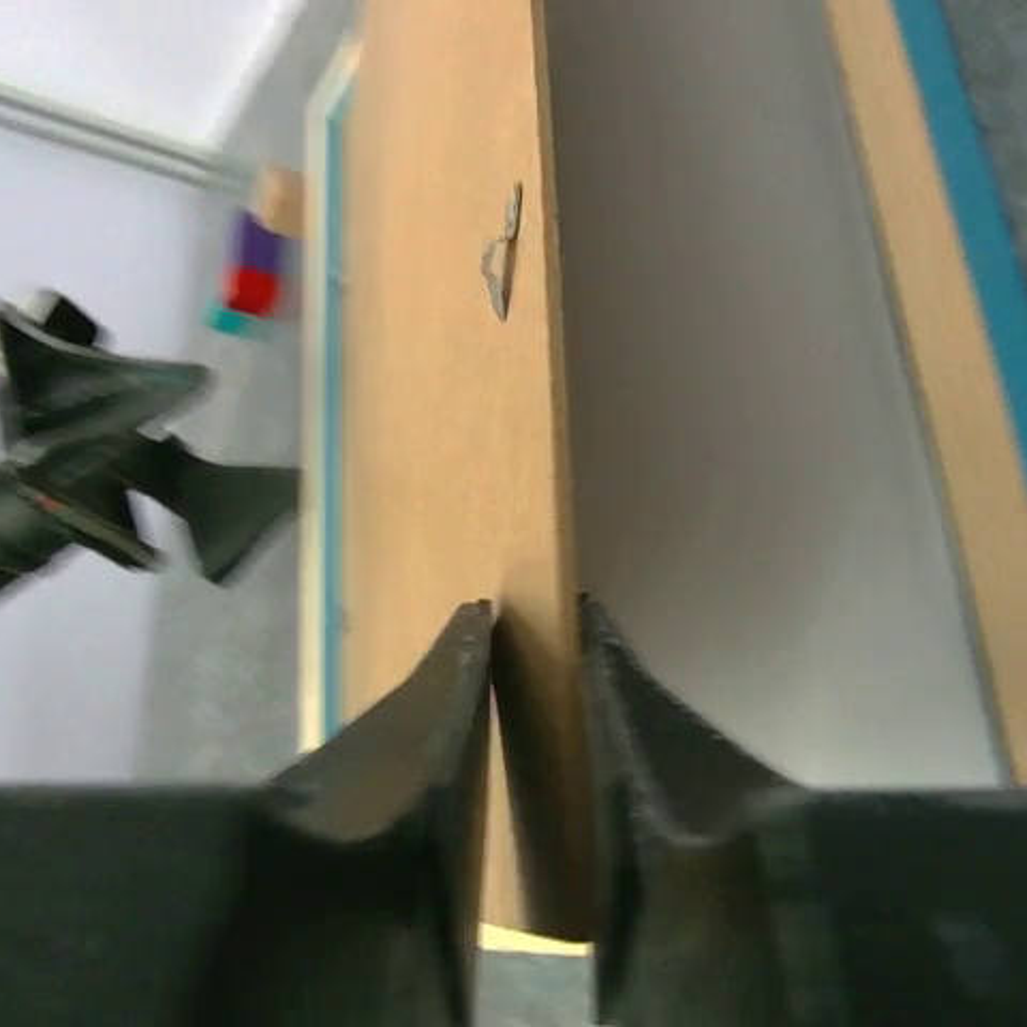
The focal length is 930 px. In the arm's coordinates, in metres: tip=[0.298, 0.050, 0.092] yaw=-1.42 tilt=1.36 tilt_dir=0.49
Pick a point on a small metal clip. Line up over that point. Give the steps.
Small metal clip: pixel (499, 251)
Going straight down, the gripper lands at: (819, 653)
Offset right in the picture ≈ 0.006 m (measured parallel to the ground, though from here the point appears left of the landing spot)
Offset up in the picture ≈ 0.061 m
Picture right, in the arm's axes = (cos(yaw), sin(yaw)) = (cos(-1.42), sin(-1.42)) = (0.150, -0.989)
Picture up, in the arm's axes = (-sin(yaw), cos(yaw)) = (0.989, 0.150)
Move = offset right · picture right + offset up · picture up = 0.006 · (0.150, -0.989) + 0.061 · (0.989, 0.150) = (0.061, 0.003) m
Goal = tip + move = (0.298, 0.050) + (0.061, 0.003) = (0.359, 0.053) m
Length of the move = √(0.061² + 0.003²) = 0.061 m
Already lined up (within 0.02 m)? 0.061 ≥ 0.02, so no
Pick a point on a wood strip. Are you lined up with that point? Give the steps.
Wood strip: pixel (1010, 578)
Going straight down, the gripper lands at: (819, 653)
Offset right in the picture ≈ 0.039 m
Offset up in the picture ≈ 0.008 m
Picture right, in the arm's axes = (cos(yaw), sin(yaw)) = (cos(-1.42), sin(-1.42)) = (0.150, -0.989)
Picture up, in the arm's axes = (-sin(yaw), cos(yaw)) = (0.989, 0.150)
Move = offset right · picture right + offset up · picture up = 0.039 · (0.150, -0.989) + 0.008 · (0.989, 0.150) = (0.014, -0.037) m
Goal = tip + move = (0.298, 0.050) + (0.014, -0.037) = (0.312, 0.013) m
Length of the move = √(0.014² + (-0.037)²) = 0.040 m
Lined up (within 0.02 m)? 0.040 ≥ 0.02, so no
